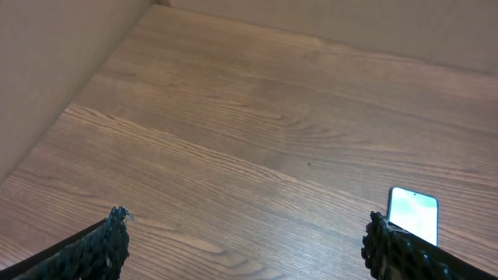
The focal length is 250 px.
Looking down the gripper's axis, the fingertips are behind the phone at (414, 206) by 10 in.
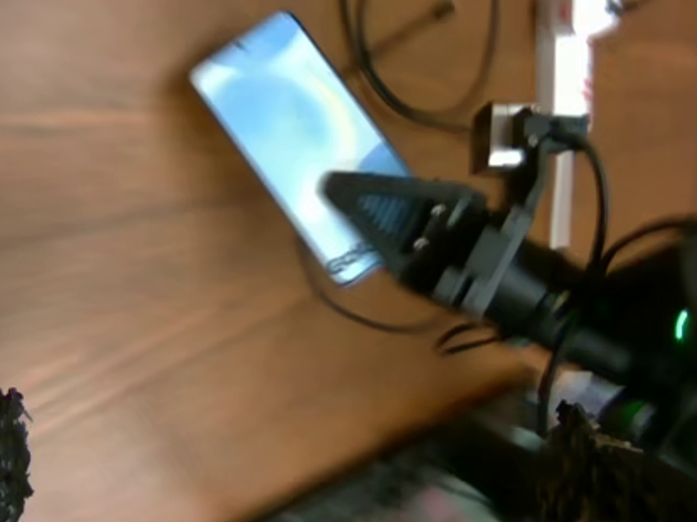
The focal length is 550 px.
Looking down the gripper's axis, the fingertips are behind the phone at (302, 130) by 10 in.
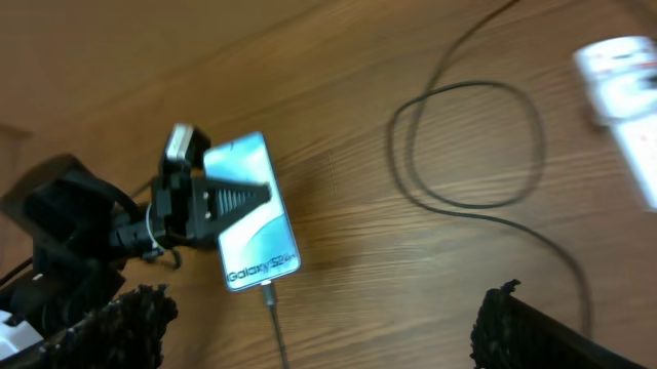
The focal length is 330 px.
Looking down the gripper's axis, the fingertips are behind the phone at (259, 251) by 8 in.
